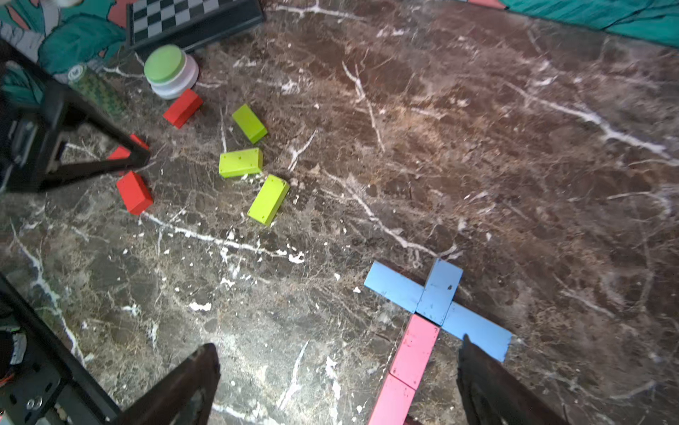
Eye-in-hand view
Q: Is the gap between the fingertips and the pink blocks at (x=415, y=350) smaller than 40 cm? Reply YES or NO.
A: YES
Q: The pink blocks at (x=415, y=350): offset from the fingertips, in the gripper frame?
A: right by 8.0 cm, then down by 13.3 cm, then forward by 10.0 cm
